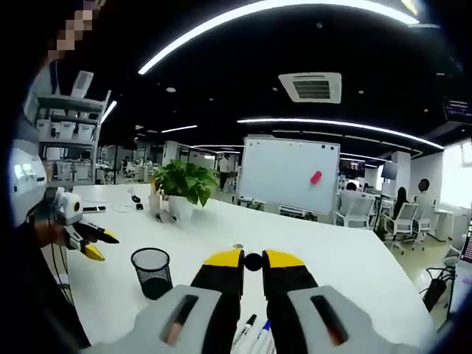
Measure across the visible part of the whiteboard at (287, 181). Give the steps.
Real span ≈ 60.9 cm
Edge pixels: (284, 205), (294, 140)
Span in pixels = √((294 - 284)² + (205 - 140)²) = 66 px
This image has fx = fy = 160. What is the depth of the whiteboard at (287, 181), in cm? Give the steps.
Distance from the camera = focal length · real span / span in pixels = 160 · 60.9 / 66 = 147.6 cm
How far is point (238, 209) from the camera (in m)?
1.178
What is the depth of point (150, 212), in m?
0.784
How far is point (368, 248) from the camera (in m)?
0.531
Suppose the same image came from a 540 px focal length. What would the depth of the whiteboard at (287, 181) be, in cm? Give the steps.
Distance from the camera = focal length · real span / span in pixels = 540 · 60.9 / 66 = 498.3 cm
